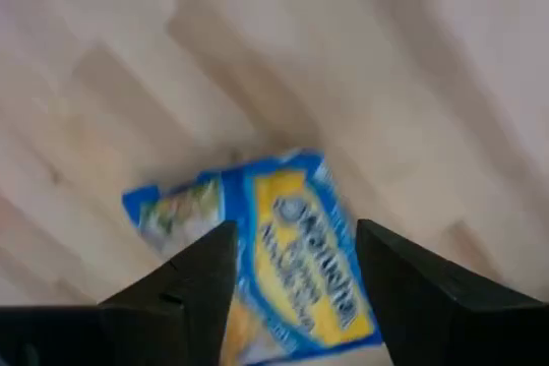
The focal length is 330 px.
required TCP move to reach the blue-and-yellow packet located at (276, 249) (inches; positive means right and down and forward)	[-0.4, +1.6, +2.3]
